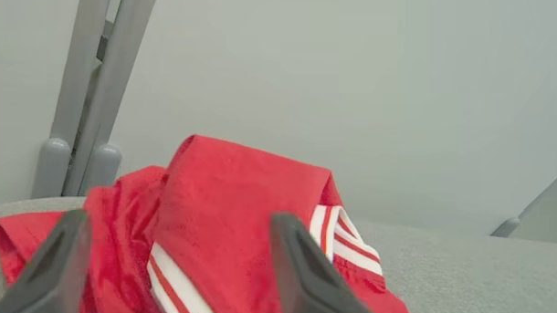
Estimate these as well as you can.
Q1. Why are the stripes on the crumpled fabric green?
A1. The stripes on the fabric are white, not green.

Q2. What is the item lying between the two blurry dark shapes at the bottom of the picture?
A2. It is a crumpled piece of fabric that looks like a garment.

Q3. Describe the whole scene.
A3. A crumpled red piece of fabric with white stripes lies on a grey speckled surface. Behind it is a plain pale grey background with grey bars at the upper left. Two blurry dark gripper fingers reach in from the bottom.

Q4. Between the striped clothing at (219, 270) and point (26, 50), how far is it?
A4. Roughly 0.42 m.

